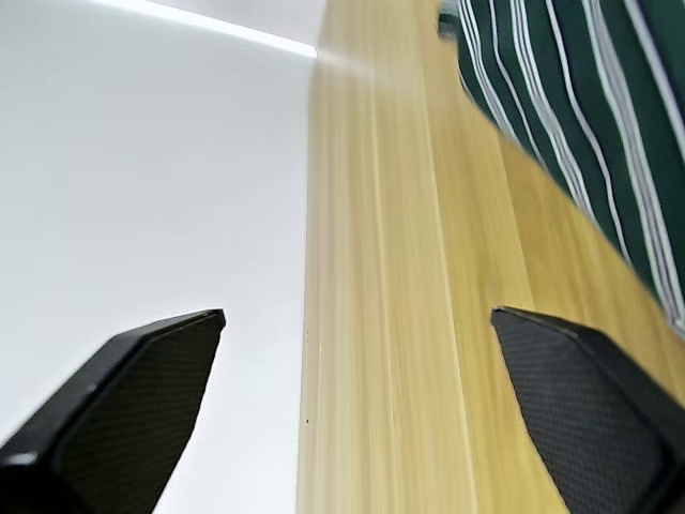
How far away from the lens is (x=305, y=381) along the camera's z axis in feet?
1.845

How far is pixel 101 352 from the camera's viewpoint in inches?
2.53

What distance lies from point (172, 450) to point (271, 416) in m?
0.550

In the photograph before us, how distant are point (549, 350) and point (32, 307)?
69.6cm

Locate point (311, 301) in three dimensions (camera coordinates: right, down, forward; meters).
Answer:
(-0.065, 0.042, 0.586)

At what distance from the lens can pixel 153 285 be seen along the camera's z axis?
0.592 m

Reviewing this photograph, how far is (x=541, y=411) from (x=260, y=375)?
57.4 centimetres

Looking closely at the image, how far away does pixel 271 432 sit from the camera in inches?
22.25

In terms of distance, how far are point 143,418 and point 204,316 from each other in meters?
0.030

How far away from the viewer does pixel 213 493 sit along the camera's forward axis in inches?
20.11

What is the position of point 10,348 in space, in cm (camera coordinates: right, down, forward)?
(-50.4, 10.5, 47.6)

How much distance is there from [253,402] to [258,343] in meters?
0.103

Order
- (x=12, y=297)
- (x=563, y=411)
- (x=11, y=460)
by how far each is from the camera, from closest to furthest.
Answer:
(x=11, y=460) < (x=563, y=411) < (x=12, y=297)

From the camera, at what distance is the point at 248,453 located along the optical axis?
21.47 inches

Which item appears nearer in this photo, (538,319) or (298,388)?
(538,319)

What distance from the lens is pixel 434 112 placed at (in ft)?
0.902

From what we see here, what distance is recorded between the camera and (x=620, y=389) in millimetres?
56

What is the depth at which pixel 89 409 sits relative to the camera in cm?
5.3

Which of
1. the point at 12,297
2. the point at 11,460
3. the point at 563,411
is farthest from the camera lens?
the point at 12,297

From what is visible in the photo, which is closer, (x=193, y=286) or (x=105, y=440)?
(x=105, y=440)

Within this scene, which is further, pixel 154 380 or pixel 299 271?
pixel 299 271

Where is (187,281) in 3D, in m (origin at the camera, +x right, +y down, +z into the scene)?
(-0.302, 0.005, 0.611)

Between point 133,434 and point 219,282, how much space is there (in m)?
0.606
